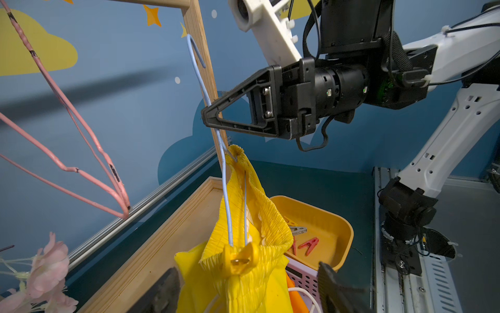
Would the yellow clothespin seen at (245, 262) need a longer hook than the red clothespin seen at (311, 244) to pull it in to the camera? no
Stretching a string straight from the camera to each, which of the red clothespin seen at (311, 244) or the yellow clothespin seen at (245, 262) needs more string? the red clothespin
